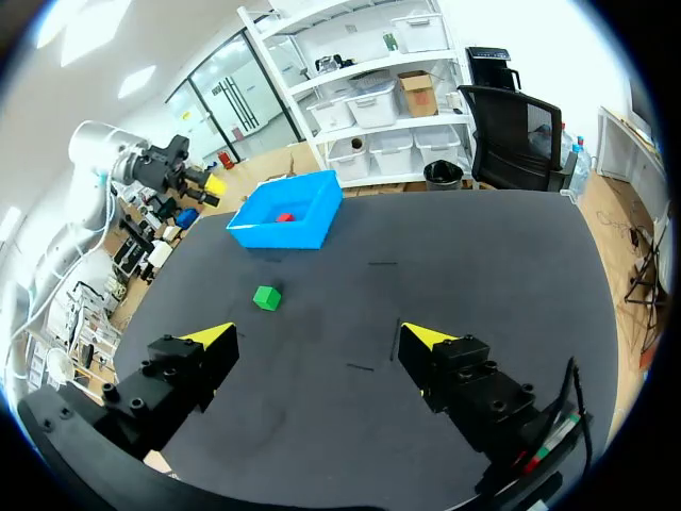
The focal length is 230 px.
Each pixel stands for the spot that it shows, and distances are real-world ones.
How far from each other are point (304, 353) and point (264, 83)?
3.833 meters

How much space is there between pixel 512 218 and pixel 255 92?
390.0 centimetres

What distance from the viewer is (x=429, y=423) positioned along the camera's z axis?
167 mm

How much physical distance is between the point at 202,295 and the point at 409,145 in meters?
1.414

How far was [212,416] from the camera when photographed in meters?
0.249

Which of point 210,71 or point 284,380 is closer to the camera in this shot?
point 284,380

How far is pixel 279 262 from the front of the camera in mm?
438

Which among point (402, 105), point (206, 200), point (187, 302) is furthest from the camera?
point (402, 105)

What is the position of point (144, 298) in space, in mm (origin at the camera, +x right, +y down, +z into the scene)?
(-642, 176, 580)

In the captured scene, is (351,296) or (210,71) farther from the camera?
(210,71)

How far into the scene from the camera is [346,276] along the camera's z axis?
0.352m

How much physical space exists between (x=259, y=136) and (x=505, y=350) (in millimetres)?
4160

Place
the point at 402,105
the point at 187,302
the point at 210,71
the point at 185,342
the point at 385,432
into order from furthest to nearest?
1. the point at 210,71
2. the point at 402,105
3. the point at 187,302
4. the point at 385,432
5. the point at 185,342

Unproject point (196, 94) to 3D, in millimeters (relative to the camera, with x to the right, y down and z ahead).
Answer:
(-2419, -2848, 2888)

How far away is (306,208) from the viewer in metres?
0.526

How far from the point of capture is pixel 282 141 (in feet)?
11.397

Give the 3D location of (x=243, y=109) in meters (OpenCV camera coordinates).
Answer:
(-1.448, -2.393, 3.131)

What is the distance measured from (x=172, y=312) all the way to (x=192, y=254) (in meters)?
0.213

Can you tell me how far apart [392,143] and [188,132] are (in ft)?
13.853

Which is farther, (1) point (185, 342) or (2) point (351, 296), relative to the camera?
(2) point (351, 296)

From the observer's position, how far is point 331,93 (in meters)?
1.541

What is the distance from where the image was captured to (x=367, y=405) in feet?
0.687

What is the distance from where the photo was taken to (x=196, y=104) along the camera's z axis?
3.072 meters
